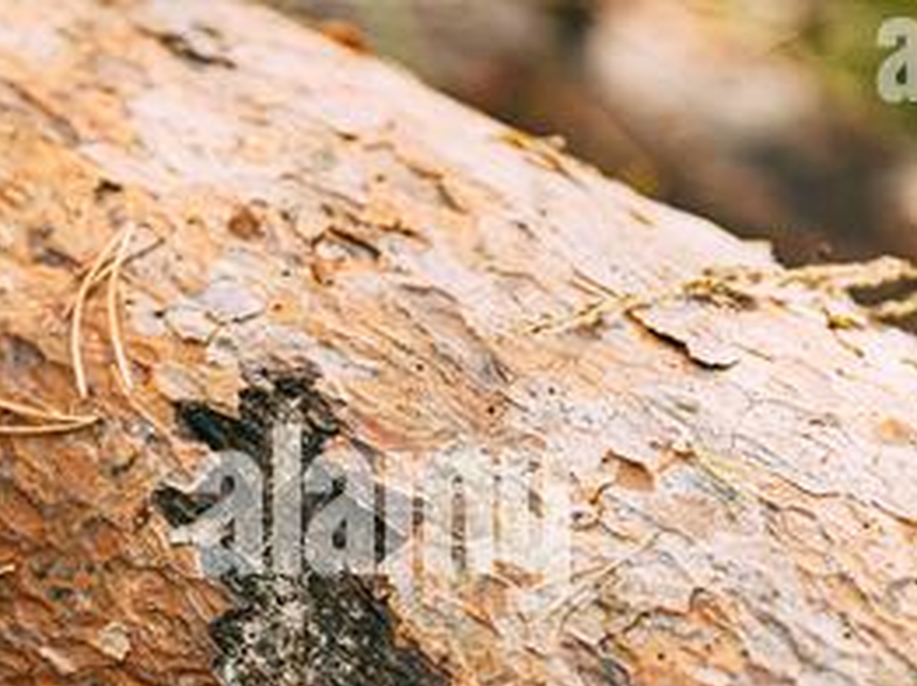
distance camera the pine needle at (82, 306)
Report lengths in millimeters. No need to be exact. Digits only.

608

In the real world, how long is the pine needle at (82, 306) (millimeters)? No need to be exact. Digits only.

45

